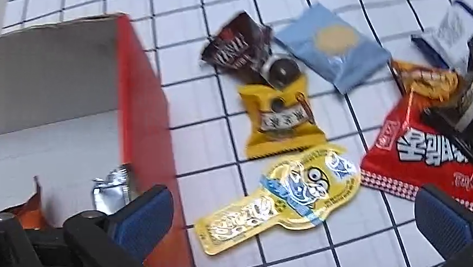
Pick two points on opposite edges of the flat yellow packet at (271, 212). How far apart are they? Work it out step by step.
Physical span ≈ 11.4 cm
Edge pixels: (214, 255), (346, 157)
Apparent span = √((346 − 214)² + (255 − 157)²) = 164 px
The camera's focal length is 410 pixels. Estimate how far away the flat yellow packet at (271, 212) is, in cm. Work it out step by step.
Depth = focal length × physical span ÷ apparent span = 410 × 11.4 ÷ 164 = 28.5 cm
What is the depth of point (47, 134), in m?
0.284
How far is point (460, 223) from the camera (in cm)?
10.0
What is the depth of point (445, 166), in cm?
26.7
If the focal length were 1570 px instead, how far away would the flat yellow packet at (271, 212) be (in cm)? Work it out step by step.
Depth = focal length × physical span ÷ apparent span = 1570 × 11.4 ÷ 164 = 109.1 cm
